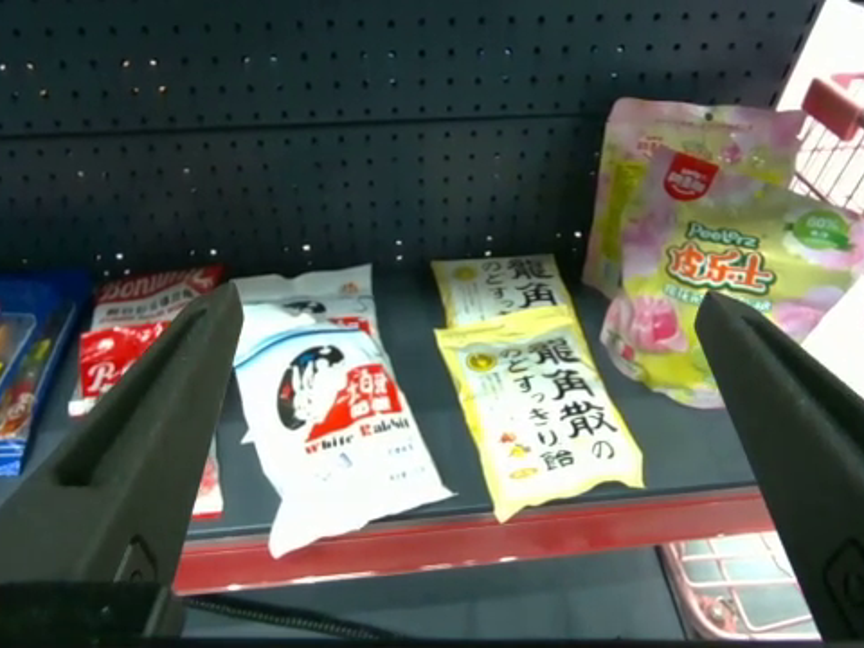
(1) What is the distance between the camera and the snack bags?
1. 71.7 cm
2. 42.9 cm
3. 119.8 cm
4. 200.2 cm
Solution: 2
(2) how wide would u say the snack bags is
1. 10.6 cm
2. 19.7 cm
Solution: 1
